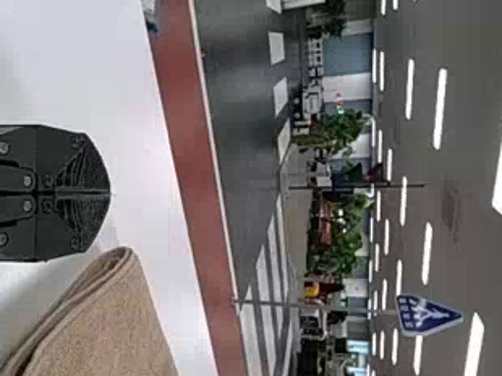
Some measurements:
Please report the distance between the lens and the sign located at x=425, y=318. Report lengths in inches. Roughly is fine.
114 in

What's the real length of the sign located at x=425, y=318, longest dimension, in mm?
511 mm

